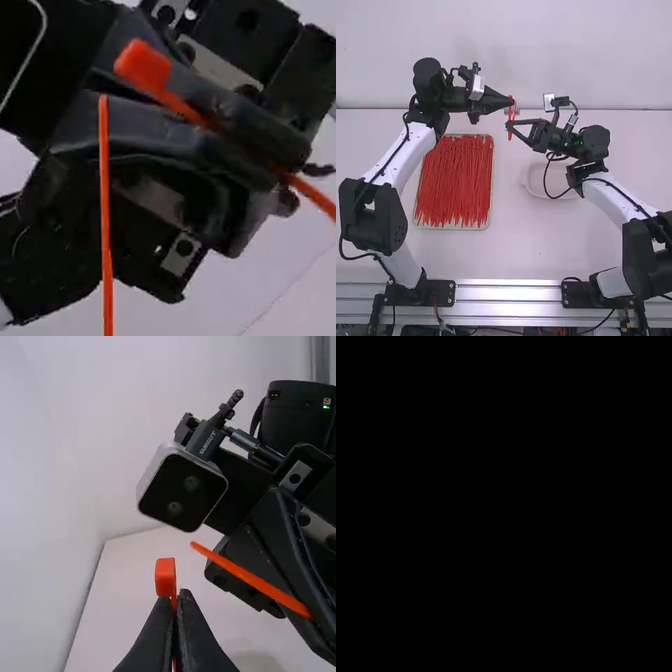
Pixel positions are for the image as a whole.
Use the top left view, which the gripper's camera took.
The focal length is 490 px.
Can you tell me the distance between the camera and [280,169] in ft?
0.27

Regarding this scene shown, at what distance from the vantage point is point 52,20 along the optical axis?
0.513ft

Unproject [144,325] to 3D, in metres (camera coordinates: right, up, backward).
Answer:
(-0.041, -0.274, -0.829)

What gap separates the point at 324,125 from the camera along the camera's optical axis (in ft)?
2.85

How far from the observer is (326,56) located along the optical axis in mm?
154

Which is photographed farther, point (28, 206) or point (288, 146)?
point (28, 206)

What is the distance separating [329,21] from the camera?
0.72 meters

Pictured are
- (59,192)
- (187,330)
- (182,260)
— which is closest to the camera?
(59,192)

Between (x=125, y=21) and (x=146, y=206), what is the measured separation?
0.171 ft

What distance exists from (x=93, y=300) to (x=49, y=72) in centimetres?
71.1

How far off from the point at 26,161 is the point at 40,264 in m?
0.59

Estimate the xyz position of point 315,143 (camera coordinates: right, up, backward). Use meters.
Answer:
(0.248, 0.040, -0.867)

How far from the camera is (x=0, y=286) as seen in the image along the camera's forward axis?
0.757ft

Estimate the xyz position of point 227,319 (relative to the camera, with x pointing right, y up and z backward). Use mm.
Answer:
(104, -265, -849)

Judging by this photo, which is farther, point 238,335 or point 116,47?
point 238,335

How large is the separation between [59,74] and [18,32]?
0.02 meters

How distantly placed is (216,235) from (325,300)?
2.248 ft

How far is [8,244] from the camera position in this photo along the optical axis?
8.89 inches

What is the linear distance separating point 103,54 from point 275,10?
0.06 m

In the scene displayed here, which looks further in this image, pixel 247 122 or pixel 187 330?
pixel 187 330

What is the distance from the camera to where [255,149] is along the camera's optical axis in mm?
81

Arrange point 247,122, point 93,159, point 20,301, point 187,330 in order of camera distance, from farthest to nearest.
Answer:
point 187,330 → point 20,301 → point 93,159 → point 247,122

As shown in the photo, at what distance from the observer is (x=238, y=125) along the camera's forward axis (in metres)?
0.08
